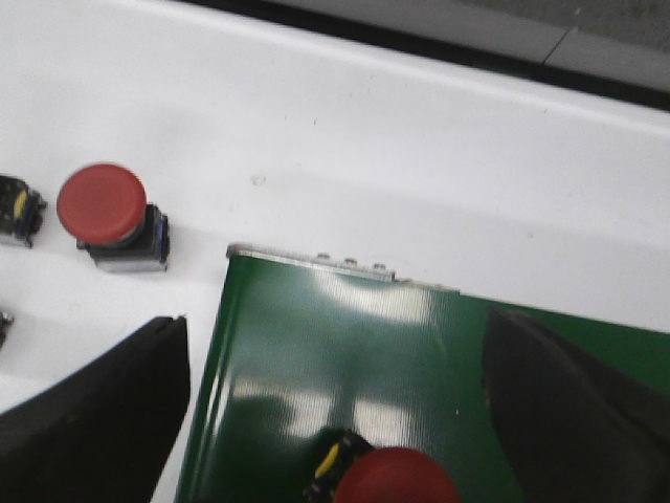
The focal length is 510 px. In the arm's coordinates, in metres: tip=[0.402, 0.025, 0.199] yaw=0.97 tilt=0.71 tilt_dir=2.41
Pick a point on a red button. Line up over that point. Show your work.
Red button: pixel (101, 204)
Where the gripper would land: (296, 395)
Offset right in the image ≈ -0.092 m
Offset up in the image ≈ 0.080 m
Image right, in the arm's axes = (cos(yaw), sin(yaw)) = (cos(0.97), sin(0.97)) = (0.565, 0.825)
Image up, in the arm's axes = (-sin(yaw), cos(yaw)) = (-0.825, 0.565)
Move = offset right × image right + offset up × image up = -0.092 × (0.565, 0.825) + 0.080 × (-0.825, 0.565) = (-0.118, -0.031) m
Goal = tip + move = (0.402, 0.025) + (-0.118, -0.031) = (0.284, -0.006) m
Distance to move = √((-0.118)² + (-0.031)²) = 0.122 m
Lined up to begin with (within 0.02 m)? 0.122 ≥ 0.02, so no
